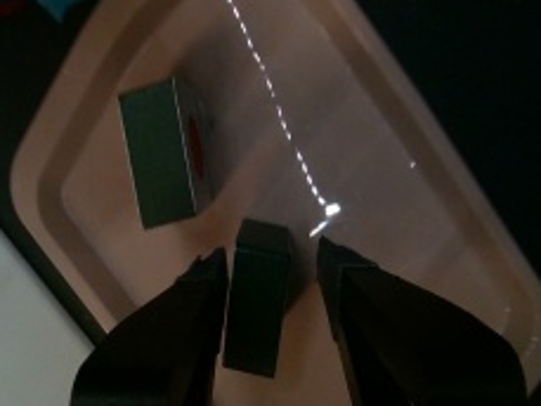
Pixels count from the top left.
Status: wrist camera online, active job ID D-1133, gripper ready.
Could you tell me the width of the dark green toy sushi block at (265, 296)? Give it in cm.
roughly 2.0 cm
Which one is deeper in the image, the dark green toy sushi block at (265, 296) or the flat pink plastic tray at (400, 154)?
the flat pink plastic tray
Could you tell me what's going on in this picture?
Two dark green blocks rest on a pinkish tray with rounded corners, and one of them shows a pale side with a reddish patch. Two black gripper fingers reach in from the bottom, on either side of the nearer block. A line of bright reflections runs across the tray.
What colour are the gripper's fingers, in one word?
Black
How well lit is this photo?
Quite dim, with bright glare spots
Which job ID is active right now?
The active job ID is D-1133.
